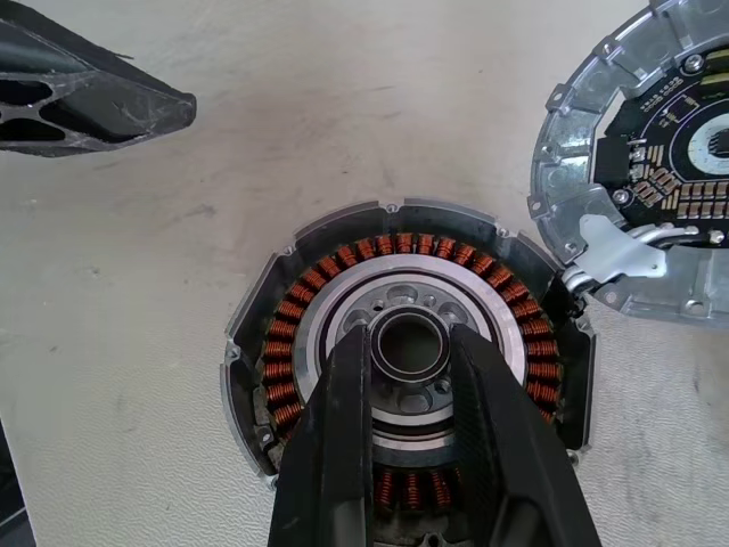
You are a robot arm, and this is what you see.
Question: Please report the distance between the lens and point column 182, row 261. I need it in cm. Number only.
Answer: 15.0

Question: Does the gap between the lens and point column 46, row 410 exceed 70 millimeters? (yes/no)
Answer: Yes

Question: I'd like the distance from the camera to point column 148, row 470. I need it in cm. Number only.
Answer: 11.2

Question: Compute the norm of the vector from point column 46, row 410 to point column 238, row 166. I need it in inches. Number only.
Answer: 4.2

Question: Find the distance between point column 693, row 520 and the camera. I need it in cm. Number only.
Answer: 10.2

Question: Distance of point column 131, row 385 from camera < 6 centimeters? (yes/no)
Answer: No

